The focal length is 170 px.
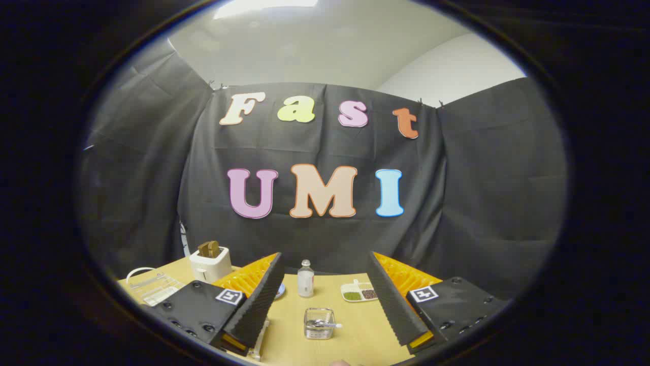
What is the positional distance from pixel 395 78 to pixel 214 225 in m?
3.406

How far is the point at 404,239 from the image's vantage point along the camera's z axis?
2.874ft

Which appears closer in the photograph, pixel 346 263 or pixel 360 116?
pixel 346 263

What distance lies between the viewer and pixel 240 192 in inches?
33.93

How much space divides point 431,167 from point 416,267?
76.0 centimetres

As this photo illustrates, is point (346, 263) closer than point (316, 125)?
Yes

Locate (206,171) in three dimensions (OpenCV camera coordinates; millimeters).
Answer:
(-776, -136, 849)

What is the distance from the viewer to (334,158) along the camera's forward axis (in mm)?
940

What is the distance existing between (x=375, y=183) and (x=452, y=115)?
95.9 cm

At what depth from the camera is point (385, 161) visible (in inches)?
38.31

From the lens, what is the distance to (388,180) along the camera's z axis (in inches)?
36.82

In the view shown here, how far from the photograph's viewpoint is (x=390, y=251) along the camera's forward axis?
2.769 ft

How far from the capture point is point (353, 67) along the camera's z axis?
7.010 ft

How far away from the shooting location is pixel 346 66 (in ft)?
6.974

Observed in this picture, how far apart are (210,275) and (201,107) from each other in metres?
1.356

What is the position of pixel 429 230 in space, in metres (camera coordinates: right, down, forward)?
(0.647, 0.299, 0.890)

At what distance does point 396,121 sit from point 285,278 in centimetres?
130.4

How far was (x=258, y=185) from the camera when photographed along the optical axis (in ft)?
2.879

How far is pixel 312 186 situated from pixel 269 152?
13.75 inches

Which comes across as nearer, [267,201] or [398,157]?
[267,201]

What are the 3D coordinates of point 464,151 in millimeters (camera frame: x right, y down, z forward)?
(923, -294, 817)
